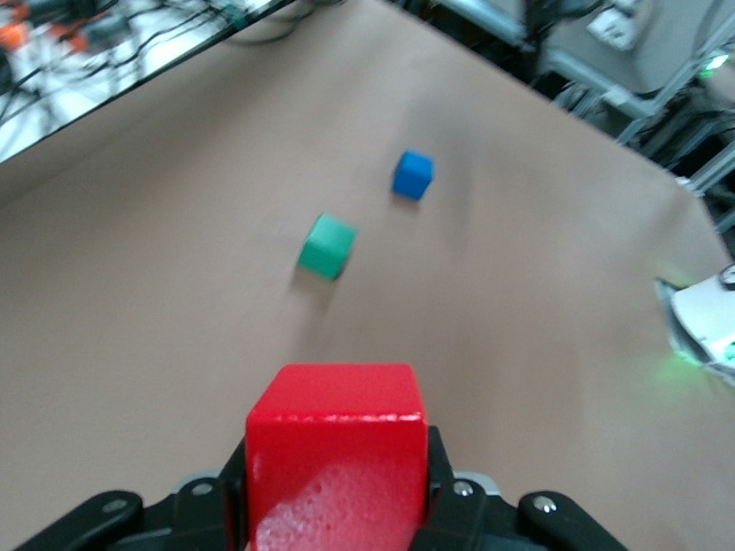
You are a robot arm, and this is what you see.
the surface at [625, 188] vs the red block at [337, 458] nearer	The red block at [337, 458]
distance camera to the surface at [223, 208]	54 cm
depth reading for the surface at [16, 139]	47 cm
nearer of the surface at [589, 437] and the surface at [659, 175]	The surface at [589, 437]
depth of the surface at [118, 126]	55 cm
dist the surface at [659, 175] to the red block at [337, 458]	150 cm
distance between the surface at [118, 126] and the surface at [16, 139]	11 cm
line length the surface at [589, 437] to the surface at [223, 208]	53 cm
